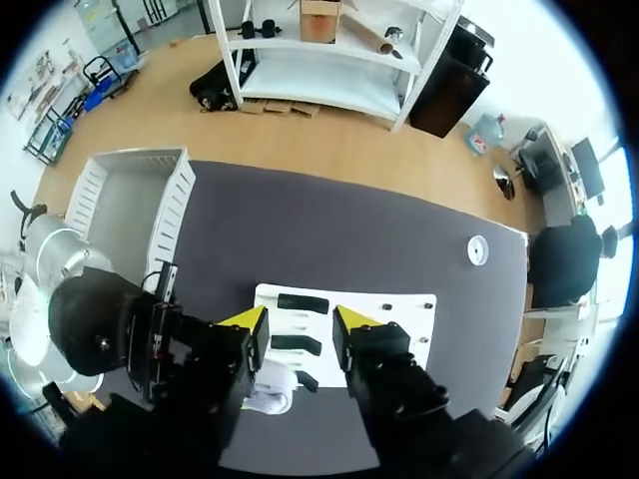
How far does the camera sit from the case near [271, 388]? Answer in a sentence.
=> The case near [271, 388] sits 10.4cm from the camera.
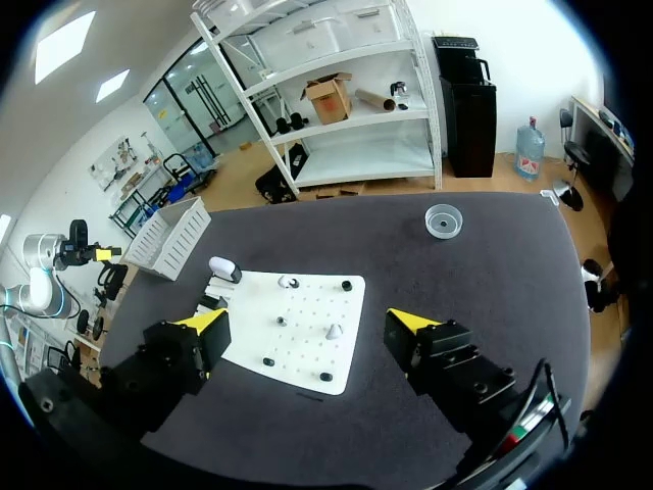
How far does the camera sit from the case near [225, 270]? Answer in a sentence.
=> The case near [225, 270] sits 33.5cm from the camera.
